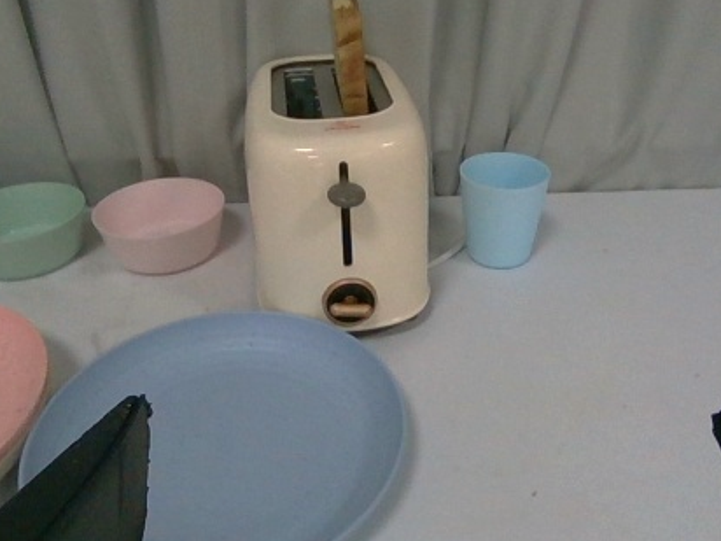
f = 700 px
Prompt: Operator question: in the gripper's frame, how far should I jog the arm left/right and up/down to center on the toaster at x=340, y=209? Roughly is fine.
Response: 2 centimetres to the left, 15 centimetres down.

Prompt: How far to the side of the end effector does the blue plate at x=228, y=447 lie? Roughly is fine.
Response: 8 centimetres to the left.

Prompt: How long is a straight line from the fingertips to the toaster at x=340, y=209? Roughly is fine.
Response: Approximately 38 centimetres.

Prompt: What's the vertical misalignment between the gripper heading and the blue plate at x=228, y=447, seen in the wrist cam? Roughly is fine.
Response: 26 centimetres down.

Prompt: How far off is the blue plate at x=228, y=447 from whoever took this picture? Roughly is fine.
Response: Approximately 44 centimetres.

